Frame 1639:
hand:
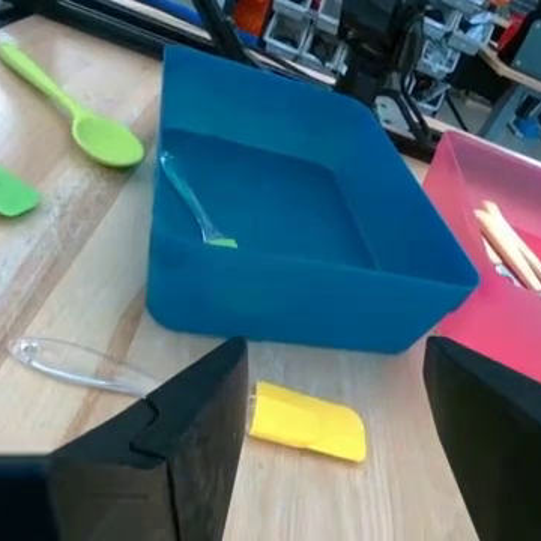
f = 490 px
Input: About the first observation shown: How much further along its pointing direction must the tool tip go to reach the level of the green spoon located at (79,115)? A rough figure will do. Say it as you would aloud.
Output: two hundred eighty-five millimetres
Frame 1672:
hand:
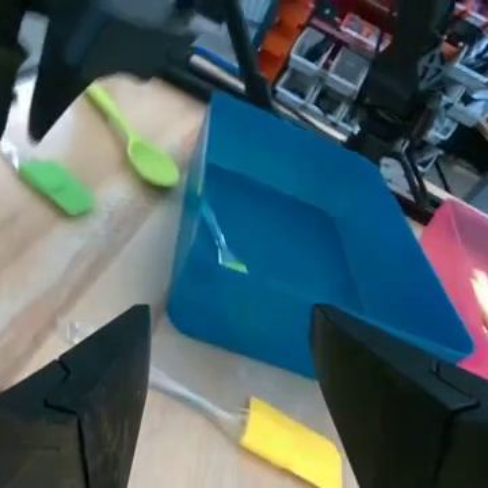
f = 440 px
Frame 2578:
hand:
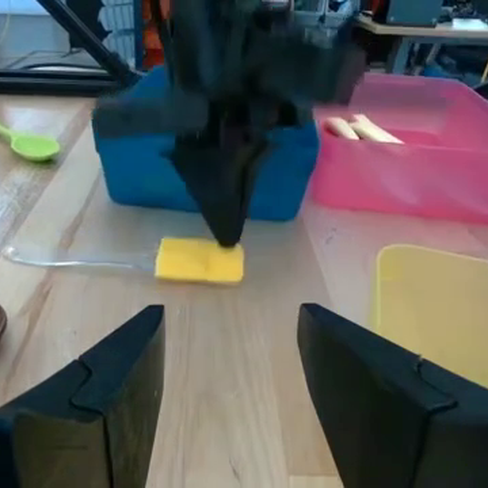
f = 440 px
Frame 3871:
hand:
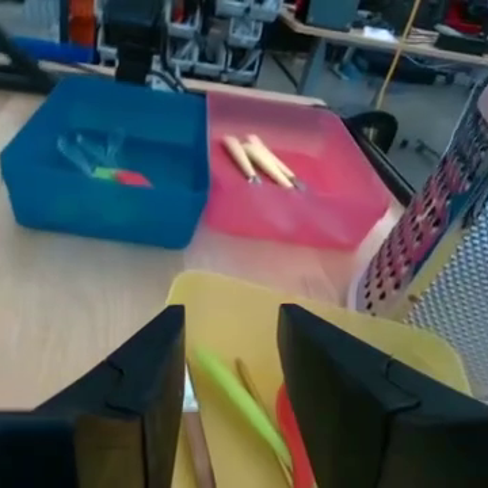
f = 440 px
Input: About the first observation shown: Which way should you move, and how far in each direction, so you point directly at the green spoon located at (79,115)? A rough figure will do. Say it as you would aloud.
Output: one hundred sixty-eight millimetres to the left, forty-one millimetres up
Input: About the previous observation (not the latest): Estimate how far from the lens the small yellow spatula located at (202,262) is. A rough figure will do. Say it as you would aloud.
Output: three hundred sixteen millimetres
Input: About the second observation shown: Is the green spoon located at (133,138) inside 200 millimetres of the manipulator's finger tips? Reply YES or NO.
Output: NO
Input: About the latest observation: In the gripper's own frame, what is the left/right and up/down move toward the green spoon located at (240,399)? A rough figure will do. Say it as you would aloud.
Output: twenty-one millimetres to the right, one hundred thirty-three millimetres down
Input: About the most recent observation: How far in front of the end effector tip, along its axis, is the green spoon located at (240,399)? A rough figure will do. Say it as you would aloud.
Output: one hundred thirty-four millimetres
